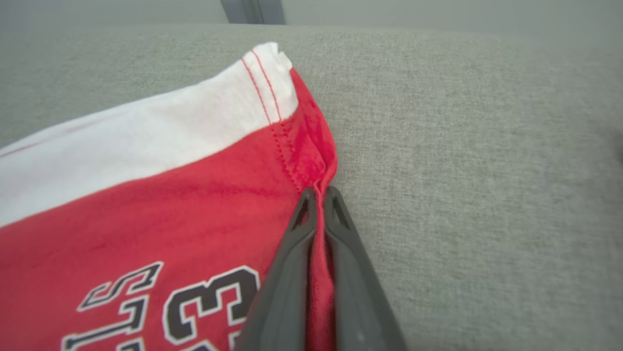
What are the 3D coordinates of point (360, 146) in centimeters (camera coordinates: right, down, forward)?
(2.2, -1.2, 10.8)

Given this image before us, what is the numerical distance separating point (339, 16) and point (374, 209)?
42.9 cm

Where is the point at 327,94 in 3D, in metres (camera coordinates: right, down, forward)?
(0.009, -0.041, 0.125)

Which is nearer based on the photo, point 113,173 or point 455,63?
point 113,173

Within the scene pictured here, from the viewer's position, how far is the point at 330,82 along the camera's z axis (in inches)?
5.09

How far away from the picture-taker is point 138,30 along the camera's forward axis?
0.562 feet

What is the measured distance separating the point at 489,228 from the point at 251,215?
0.301 feet

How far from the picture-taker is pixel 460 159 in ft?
0.338

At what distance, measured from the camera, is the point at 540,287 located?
0.081 meters

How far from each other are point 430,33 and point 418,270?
5.45 inches

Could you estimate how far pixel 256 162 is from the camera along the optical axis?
4.20 inches

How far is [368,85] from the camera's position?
0.127 m

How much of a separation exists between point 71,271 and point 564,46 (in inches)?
10.75

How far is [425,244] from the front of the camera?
8.9cm

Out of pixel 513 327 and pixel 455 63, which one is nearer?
pixel 513 327

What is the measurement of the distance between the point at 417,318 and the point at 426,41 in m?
0.146

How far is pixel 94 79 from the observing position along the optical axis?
0.474 feet

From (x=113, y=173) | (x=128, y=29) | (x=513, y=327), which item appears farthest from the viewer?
(x=128, y=29)

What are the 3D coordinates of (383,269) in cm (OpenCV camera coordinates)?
(2.6, 3.4, 8.6)

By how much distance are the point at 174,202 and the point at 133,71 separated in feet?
0.337

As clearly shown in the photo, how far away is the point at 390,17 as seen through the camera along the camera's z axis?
0.396 metres

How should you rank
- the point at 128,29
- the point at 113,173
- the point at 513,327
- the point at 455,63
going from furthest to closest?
the point at 128,29 > the point at 455,63 > the point at 113,173 > the point at 513,327

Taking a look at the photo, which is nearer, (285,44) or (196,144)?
(196,144)
